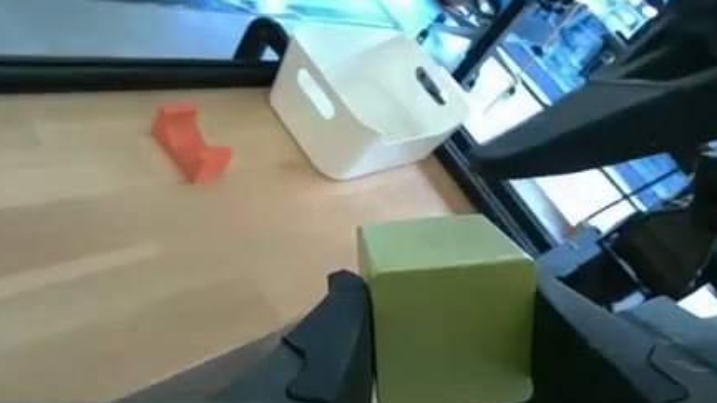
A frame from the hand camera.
light green block pixel = column 448, row 305
which farther the spot at column 679, row 57 or the spot at column 487, row 43 = spot at column 487, row 43
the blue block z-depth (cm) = not in view
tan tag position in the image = can't see any tan tag
